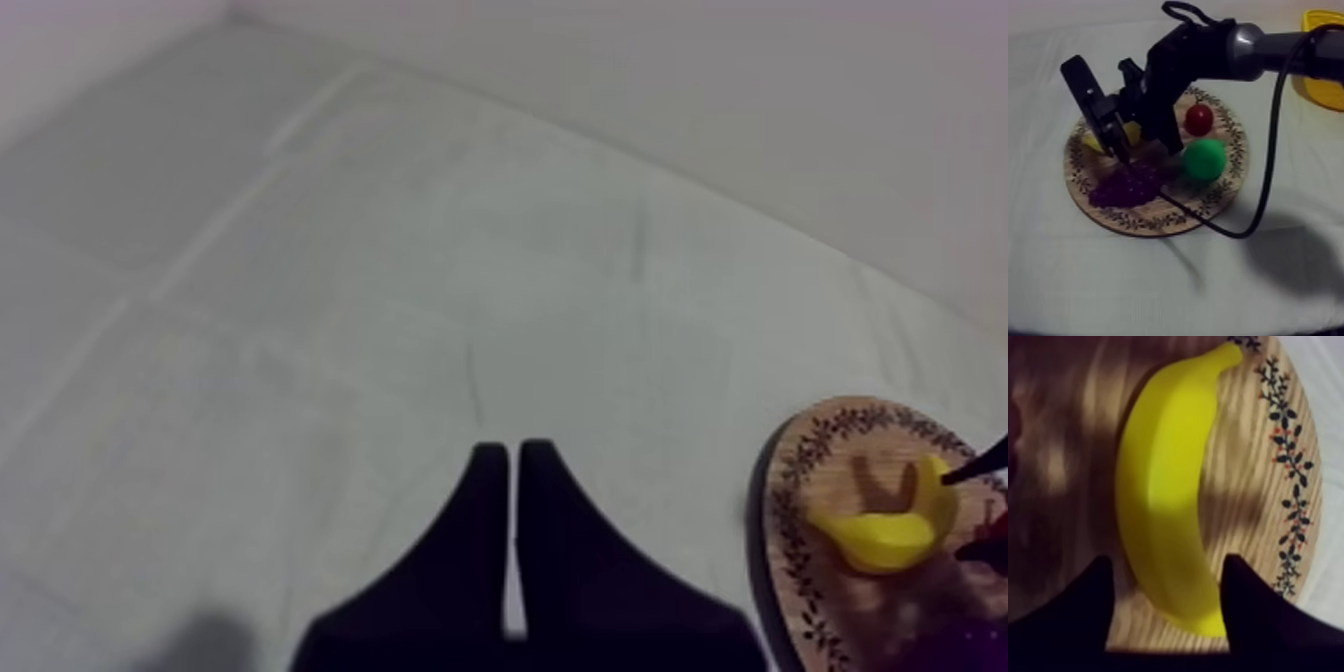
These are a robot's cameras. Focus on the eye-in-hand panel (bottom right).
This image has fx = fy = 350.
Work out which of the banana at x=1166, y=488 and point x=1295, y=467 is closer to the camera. The banana at x=1166, y=488
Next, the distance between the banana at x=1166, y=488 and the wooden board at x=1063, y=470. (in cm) 4.6cm
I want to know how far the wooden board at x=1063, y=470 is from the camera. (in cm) 14.0cm
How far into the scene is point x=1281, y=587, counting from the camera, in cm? 20.9cm
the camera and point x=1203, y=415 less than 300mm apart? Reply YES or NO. YES
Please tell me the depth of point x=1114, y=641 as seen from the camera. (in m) 0.173m
